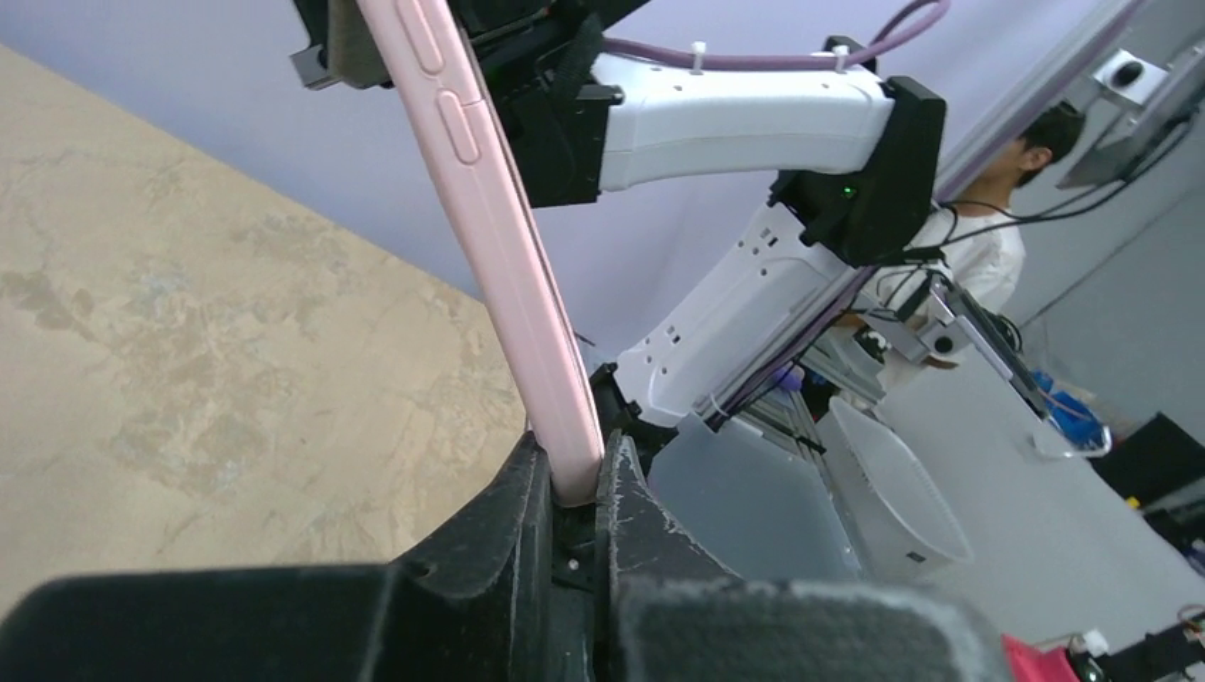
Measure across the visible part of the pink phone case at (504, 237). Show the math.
Actual span: about 1.2 cm
Edge pixels: (466, 253), (535, 226)
Span in pixels = sqrt((535 - 466)^2 + (253 - 226)^2) = 74 px
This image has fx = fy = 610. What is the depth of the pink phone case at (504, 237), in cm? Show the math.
Distance = focal length * actual span / span in pixels = 610 * 1.2 / 74 = 9.9 cm
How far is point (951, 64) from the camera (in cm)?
67.2
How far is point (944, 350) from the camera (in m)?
0.836
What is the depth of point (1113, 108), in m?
0.681
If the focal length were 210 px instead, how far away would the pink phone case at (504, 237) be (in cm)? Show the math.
Distance = focal length * actual span / span in pixels = 210 * 1.2 / 74 = 3.4 cm
